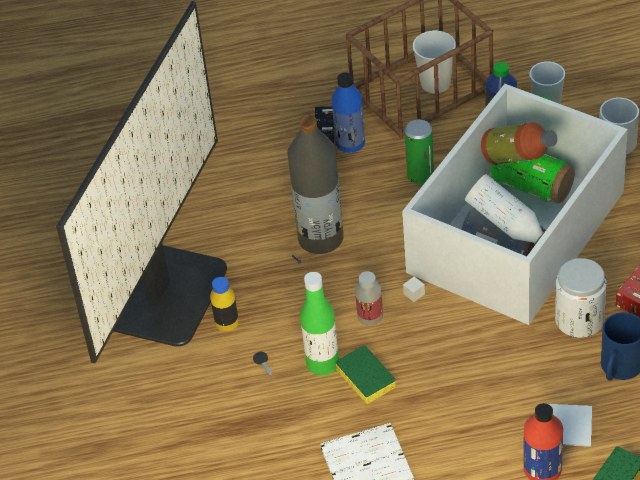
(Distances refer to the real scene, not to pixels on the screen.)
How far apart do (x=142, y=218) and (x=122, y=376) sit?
0.994ft

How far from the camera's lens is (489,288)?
3510mm

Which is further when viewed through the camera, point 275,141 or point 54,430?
point 275,141

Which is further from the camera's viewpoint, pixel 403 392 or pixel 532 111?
pixel 532 111

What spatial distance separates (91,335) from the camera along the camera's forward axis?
3307 millimetres

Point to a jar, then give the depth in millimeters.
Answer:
[537,177], 3667 millimeters

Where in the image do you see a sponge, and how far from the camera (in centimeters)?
[365,374], 343.7 centimeters

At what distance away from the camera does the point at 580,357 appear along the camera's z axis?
3459 millimetres

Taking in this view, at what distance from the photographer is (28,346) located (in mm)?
3571

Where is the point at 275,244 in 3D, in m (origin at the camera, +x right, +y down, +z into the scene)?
(-0.085, 0.009, 3.697)

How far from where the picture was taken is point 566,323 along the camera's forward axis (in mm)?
3468

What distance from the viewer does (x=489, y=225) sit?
357.3cm

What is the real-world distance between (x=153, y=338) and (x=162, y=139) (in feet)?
1.25

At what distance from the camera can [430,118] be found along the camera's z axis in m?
3.88

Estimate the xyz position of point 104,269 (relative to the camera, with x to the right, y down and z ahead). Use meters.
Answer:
(-0.368, 0.050, 3.300)

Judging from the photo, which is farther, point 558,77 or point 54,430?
point 558,77

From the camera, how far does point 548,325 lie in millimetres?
3514

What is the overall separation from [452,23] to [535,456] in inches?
46.70

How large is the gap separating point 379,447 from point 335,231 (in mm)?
484
